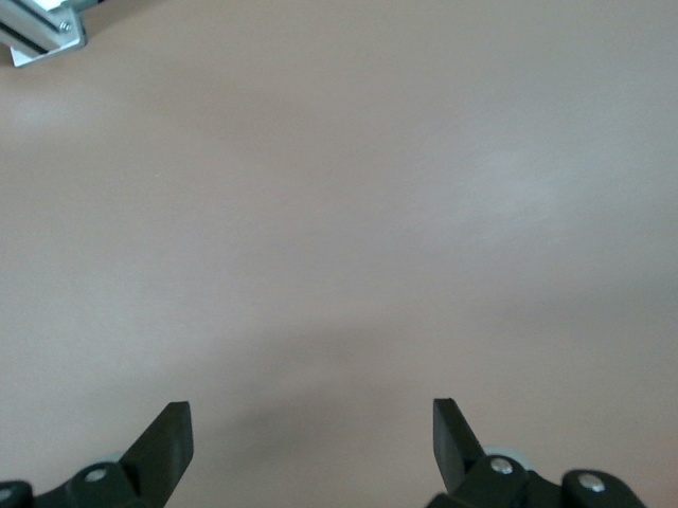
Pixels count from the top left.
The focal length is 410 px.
point [127, 261] camera depth	16.7 inches.
farther object (point [445, 445] | point [635, 256])	Point [635, 256].
measured depth of point [316, 261]	15.8 inches.
range to point [474, 103]	15.2 inches.
point [305, 36] distance to camera	16.0 inches.
point [103, 16] distance from lens	17.0 inches.
distance from point [103, 16] to point [316, 261]	13.7 inches.
